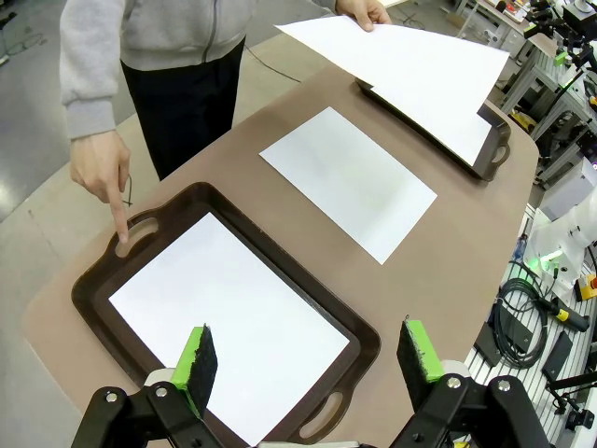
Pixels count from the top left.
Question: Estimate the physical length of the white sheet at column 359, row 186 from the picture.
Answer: My estimate is 293 millimeters.

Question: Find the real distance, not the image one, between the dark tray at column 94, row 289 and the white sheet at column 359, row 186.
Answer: Looks like 487 millimeters.

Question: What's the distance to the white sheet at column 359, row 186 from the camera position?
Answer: Estimated at 614 millimeters.

